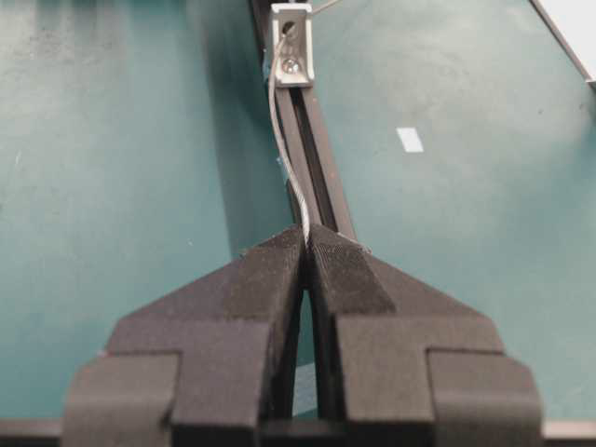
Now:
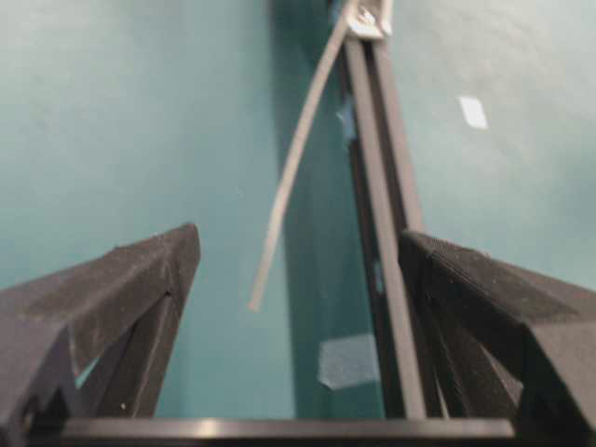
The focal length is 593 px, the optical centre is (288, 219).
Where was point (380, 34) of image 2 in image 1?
[306, 81]
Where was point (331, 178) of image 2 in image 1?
[277, 216]
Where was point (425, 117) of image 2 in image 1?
[363, 150]
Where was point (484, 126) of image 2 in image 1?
[421, 150]
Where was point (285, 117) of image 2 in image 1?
[230, 166]
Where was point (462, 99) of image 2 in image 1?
[398, 128]
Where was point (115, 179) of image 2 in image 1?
[73, 242]
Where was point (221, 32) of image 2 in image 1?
[165, 97]
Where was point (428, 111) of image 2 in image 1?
[366, 144]
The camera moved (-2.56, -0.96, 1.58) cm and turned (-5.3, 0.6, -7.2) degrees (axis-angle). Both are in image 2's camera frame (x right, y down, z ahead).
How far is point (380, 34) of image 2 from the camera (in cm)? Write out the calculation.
In image 1: (306, 81)
Lens distortion: small
Without the rotation = (306, 81) rotated by (5.3, -0.6, 7.2) degrees = (321, 25)
Parallax in x = 321 - 380 = -59 px
Pixels from centre = 321 - 288 = 33 px
Depth = (focal length * move right - pixels from centre * move ahead) / parallax = (593 * (-2.56) - 33 * 1.58) / (-59) = (-1518.08 - 52.14) / (-59) = -1570.22 / (-59) = 26.6 cm
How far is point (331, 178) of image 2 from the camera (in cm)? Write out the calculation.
In image 1: (277, 216)
Lens distortion: small
Without the rotation = (277, 216) rotated by (5.3, -0.6, 7.2) degrees = (275, 159)
Parallax in x = 275 - 331 = -56 px
Pixels from centre = 275 - 288 = -13 px
Depth = (focal length * move right - pixels from centre * move ahead) / parallax = (593 * (-2.56) - (-13) * 1.58) / (-56) = (-1518.08 - (-20.54)) / (-56) = -1497.54 / (-56) = 26.7 cm
